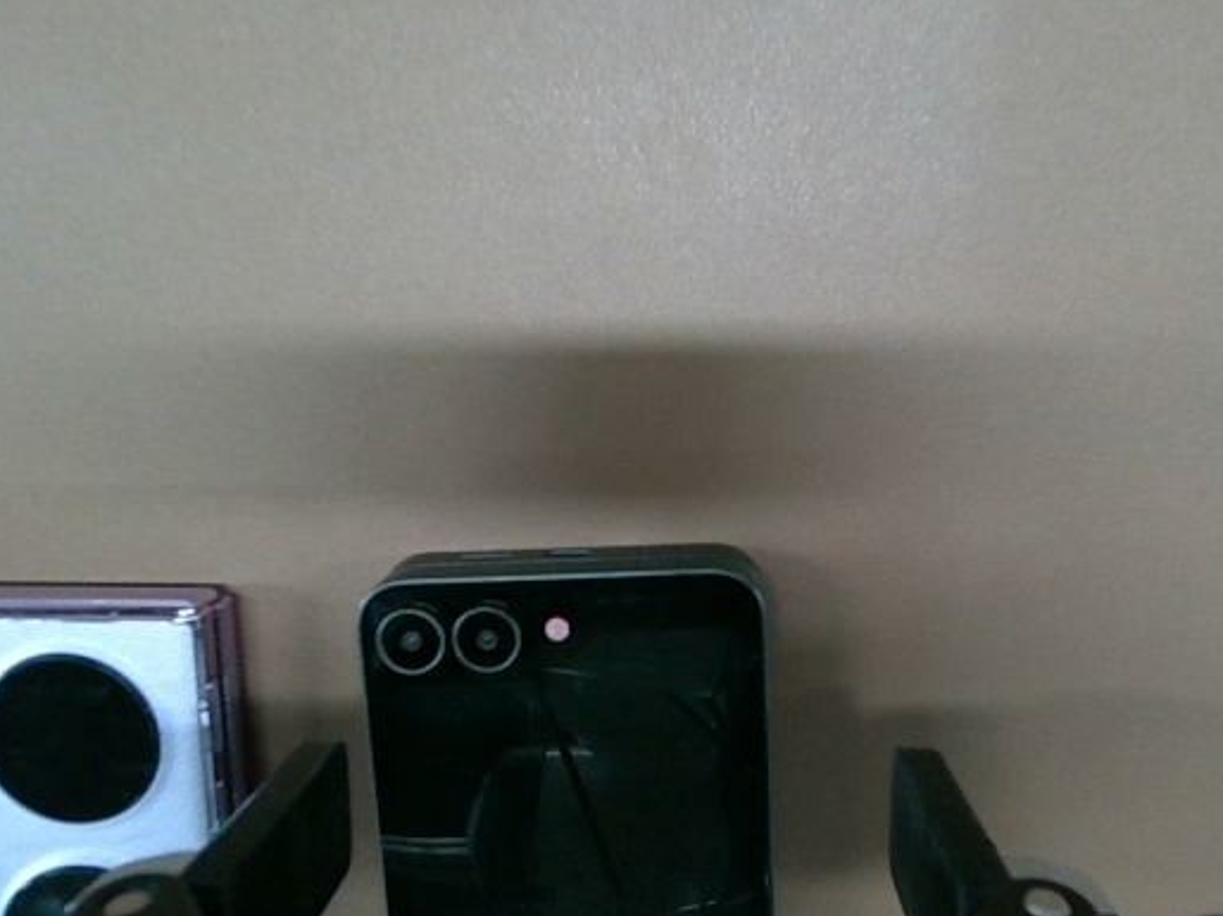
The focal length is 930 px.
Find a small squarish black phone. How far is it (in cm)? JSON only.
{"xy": [567, 767], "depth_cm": 15.6}
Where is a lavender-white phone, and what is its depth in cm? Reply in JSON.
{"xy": [67, 757], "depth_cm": 16.2}
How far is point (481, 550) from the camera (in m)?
0.170
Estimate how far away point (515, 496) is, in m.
0.168
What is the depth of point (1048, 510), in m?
0.168
